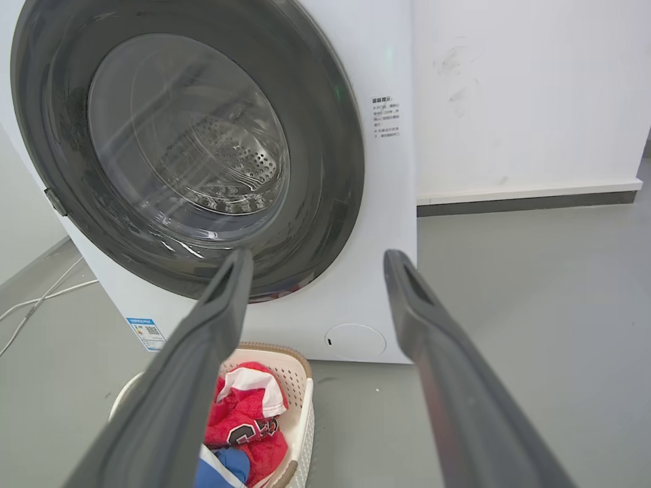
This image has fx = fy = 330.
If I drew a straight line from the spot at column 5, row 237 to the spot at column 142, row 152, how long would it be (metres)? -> 1.018 m
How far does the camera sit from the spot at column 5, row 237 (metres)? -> 1.090 m
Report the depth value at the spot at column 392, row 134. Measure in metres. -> 0.401 m
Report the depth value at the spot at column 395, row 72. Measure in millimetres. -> 363 mm
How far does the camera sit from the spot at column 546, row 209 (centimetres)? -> 106.1 cm
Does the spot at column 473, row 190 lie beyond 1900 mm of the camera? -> No
